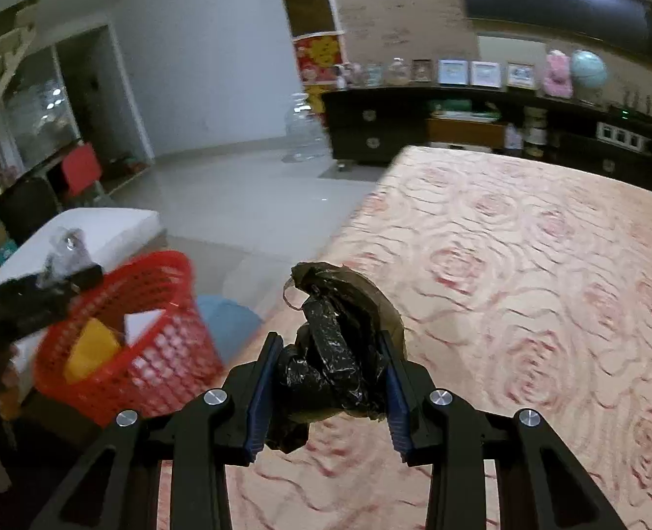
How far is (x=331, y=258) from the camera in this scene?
1.105ft

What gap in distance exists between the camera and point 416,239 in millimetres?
336

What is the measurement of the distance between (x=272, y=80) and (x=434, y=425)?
2.292 metres

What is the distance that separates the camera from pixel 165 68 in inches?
85.97

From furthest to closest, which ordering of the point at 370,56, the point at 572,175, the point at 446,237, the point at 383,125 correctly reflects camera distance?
the point at 370,56 → the point at 383,125 → the point at 572,175 → the point at 446,237

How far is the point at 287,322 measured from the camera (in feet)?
0.900

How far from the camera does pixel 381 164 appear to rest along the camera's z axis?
1541mm

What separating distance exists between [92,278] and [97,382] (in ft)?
0.282

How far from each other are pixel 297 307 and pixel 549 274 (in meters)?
0.263

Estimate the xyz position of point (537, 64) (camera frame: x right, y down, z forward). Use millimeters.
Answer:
(1069, -1024, 996)

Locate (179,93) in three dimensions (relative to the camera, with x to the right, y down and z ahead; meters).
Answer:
(-1.401, -1.644, 2.318)

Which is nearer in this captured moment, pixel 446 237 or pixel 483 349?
pixel 483 349

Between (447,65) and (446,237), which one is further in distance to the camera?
(447,65)

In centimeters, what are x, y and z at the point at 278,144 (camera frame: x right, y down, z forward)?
(-36.6, -92.8, 218.1)

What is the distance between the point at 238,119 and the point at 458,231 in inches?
94.49

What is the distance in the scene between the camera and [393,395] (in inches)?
3.26

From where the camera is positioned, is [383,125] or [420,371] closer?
[420,371]

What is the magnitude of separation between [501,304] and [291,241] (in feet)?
3.164

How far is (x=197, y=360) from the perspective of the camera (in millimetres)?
246

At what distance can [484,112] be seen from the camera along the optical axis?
1100mm

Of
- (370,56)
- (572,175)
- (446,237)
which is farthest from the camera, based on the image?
(370,56)

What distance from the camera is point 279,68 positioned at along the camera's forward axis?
1.770 metres

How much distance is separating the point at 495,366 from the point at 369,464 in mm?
119
